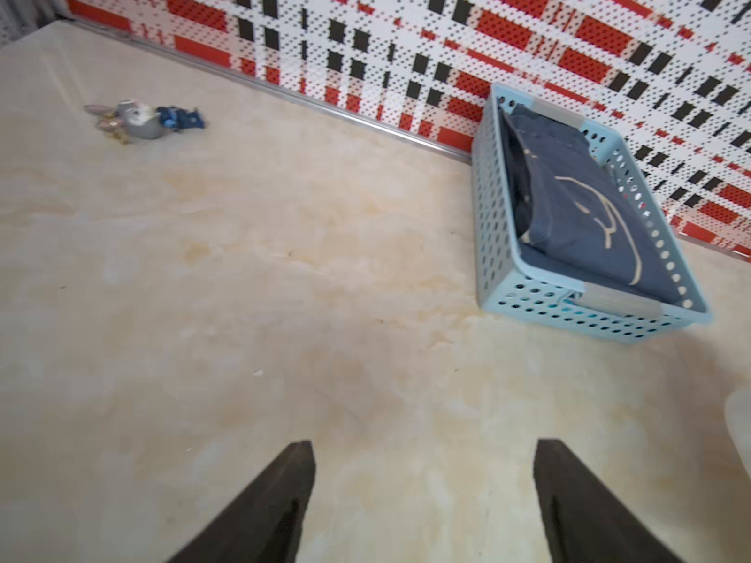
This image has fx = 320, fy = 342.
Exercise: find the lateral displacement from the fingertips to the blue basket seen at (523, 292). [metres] 0.089 metres to the right, more or less.
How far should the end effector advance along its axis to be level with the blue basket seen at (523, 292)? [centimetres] 18.4 centimetres.
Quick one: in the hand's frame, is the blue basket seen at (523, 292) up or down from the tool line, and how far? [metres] You'd move 0.050 metres down.
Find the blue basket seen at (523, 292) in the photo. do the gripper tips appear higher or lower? In the photo, the gripper tips appear lower than the blue basket seen at (523, 292).
